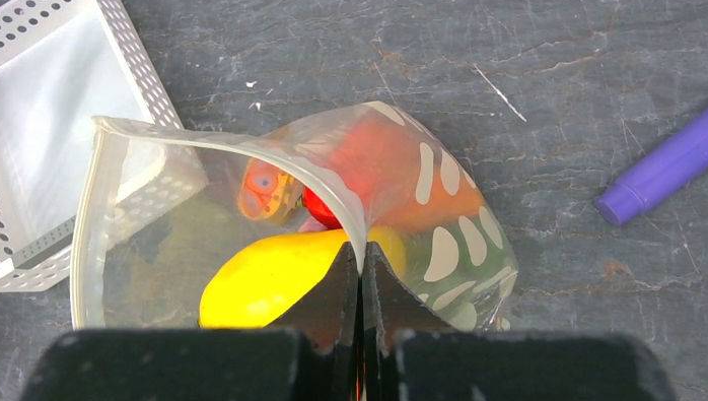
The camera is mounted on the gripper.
<question>What's the length of the vector from point column 473, row 52 to point column 622, row 1 in millimeters? Format: JSON</question>
<answer>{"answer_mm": 132}</answer>
<question>What's the length of the vector from point column 516, row 8 to point column 557, row 164 in millimeters? Format: JSON</question>
<answer>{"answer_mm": 149}</answer>
<question>What's the length of the vector from point column 289, row 260 to point column 538, row 189 in millimeters? Format: JSON</question>
<answer>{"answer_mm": 217}</answer>
<question>Determine whether point column 622, row 1 or point column 289, row 260 is closer to the camera. Format: JSON</question>
<answer>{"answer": "point column 289, row 260"}</answer>
<question>Given point column 473, row 52 and point column 69, row 39, return the one farther from the camera. Format: JSON</question>
<answer>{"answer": "point column 69, row 39"}</answer>
<question>is point column 557, row 164 further away than 640 mm from cam
Format: JSON</question>
<answer>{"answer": false}</answer>
<question>Camera-to-point column 538, row 189 range in millimeters? Format: JSON</question>
<answer>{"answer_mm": 345}</answer>
